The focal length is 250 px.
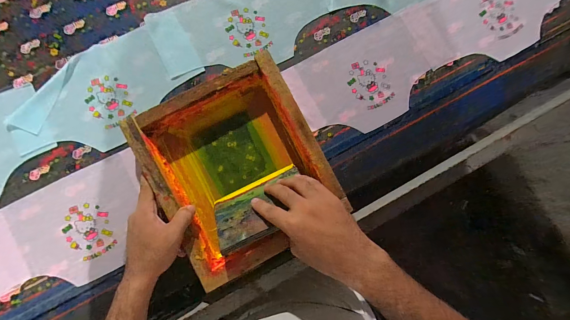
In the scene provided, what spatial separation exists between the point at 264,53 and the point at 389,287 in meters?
0.359

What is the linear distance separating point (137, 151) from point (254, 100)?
20.0cm

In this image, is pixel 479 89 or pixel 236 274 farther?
pixel 479 89

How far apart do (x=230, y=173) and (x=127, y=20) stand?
0.327 m

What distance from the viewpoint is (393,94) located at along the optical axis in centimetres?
45.7

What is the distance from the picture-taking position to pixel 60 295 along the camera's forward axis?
40.2 cm

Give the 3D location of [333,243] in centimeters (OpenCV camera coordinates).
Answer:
(5.6, 9.5, 29.0)

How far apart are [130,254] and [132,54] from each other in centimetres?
32.5

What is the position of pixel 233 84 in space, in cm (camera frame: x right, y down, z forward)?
(-8.2, -12.1, 40.9)

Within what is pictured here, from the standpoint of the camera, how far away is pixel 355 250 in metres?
0.288

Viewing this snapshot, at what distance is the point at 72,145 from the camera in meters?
0.421

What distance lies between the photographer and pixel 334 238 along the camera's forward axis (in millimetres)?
290

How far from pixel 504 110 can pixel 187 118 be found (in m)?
0.587

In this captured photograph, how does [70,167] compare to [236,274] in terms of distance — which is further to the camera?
[70,167]

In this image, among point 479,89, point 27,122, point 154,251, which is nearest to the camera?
point 154,251

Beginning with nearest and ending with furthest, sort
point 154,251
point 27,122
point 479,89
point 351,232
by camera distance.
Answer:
point 351,232 < point 154,251 < point 27,122 < point 479,89

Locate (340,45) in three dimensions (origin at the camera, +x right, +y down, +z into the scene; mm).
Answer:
(101, -207, 462)

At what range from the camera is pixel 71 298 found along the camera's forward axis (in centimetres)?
40.3

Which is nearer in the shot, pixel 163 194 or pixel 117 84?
pixel 163 194

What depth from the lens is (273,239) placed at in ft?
1.238

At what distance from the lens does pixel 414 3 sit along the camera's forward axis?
481mm

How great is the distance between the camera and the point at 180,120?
42.1 cm

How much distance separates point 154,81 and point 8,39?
257 mm
